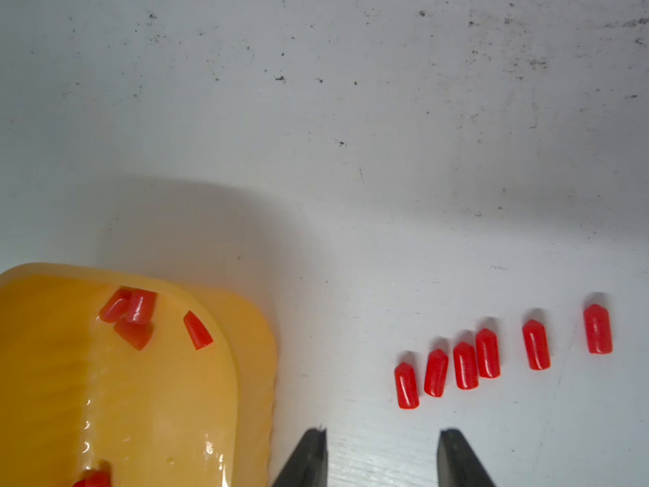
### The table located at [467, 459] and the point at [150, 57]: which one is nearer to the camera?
the table located at [467, 459]

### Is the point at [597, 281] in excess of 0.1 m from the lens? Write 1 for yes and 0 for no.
1

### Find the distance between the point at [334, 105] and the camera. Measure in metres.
0.219 m

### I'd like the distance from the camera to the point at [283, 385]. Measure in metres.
0.221 m

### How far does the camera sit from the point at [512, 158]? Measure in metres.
0.185 m

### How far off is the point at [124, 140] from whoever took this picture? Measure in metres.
0.263 m

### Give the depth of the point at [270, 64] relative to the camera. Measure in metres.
0.233 m

